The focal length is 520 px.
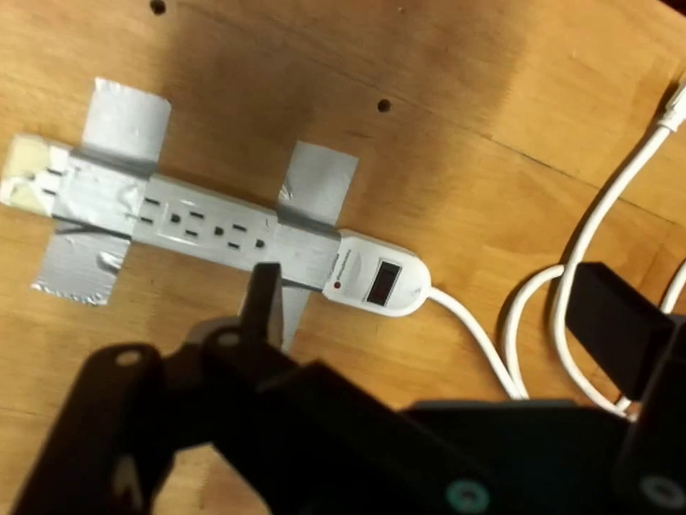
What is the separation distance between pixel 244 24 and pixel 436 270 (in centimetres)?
23.0

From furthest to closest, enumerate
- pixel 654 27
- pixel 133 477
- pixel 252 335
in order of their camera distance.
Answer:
1. pixel 654 27
2. pixel 252 335
3. pixel 133 477

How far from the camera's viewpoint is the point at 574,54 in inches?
15.90

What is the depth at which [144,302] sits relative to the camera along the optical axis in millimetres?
379

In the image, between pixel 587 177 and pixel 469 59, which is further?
pixel 587 177

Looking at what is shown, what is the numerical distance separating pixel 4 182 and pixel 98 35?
4.21 inches

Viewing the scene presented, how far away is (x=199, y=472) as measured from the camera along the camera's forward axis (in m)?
0.427

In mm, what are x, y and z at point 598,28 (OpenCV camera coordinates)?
(195, -175, 402)

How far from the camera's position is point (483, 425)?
90 mm

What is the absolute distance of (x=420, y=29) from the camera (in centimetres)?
37.2

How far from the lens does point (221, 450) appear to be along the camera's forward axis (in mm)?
114

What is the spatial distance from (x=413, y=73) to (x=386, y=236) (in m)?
0.121

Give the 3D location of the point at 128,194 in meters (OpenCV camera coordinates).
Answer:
(-0.135, -0.039, 0.330)

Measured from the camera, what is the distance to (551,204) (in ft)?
1.428

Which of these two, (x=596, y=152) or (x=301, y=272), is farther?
(x=596, y=152)

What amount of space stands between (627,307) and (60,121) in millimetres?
339

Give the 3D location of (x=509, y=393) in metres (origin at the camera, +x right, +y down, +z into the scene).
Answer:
(0.141, 0.115, 0.445)

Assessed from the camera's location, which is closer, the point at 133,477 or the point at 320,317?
the point at 133,477

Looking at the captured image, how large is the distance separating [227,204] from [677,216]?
0.393m

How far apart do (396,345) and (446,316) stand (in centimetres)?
4.9

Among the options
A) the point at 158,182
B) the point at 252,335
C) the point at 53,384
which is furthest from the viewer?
the point at 53,384

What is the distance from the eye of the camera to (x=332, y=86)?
36.9 cm

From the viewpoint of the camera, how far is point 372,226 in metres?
0.404
